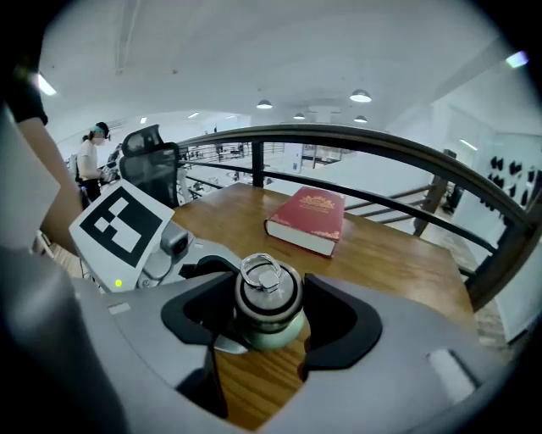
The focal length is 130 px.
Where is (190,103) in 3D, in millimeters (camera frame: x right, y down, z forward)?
(-2831, -3802, 3205)

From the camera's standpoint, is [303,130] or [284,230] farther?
[303,130]

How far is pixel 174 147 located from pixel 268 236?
2.869 ft

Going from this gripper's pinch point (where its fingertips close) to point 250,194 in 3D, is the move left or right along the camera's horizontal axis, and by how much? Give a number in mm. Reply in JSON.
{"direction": "left", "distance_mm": 88}

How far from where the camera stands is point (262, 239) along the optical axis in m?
0.313

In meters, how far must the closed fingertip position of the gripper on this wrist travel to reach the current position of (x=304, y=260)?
0.174

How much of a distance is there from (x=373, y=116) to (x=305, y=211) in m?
6.232

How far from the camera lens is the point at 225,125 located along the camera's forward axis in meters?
5.038

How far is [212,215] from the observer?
1.328ft

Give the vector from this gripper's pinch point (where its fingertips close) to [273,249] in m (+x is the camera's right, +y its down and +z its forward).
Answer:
(0.012, 0.032, 0.177)

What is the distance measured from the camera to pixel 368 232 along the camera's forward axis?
1.075 ft

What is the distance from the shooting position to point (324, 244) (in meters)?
0.250

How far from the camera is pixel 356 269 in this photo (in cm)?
22.8

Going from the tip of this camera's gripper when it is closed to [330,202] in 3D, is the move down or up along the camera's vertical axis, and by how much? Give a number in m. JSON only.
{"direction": "up", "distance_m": 0.085}

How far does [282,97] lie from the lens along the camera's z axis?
4595 millimetres

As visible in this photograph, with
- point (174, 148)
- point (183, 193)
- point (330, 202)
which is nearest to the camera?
point (330, 202)

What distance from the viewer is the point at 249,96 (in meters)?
4.079

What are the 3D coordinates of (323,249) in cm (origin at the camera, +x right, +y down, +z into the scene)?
(11.2, 8.0, 25.7)

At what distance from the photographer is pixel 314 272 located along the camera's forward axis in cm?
22.9

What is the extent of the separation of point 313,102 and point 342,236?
6.307 metres

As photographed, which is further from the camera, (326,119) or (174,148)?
(326,119)

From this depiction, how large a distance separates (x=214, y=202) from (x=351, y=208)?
1912 mm

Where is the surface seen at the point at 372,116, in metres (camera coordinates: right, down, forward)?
(3.926, -3.742, 3.491)

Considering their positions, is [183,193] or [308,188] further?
[183,193]

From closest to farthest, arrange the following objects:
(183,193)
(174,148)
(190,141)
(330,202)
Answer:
(330,202) → (174,148) → (190,141) → (183,193)

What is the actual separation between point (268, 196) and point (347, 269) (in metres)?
0.395

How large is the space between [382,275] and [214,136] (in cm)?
103.9
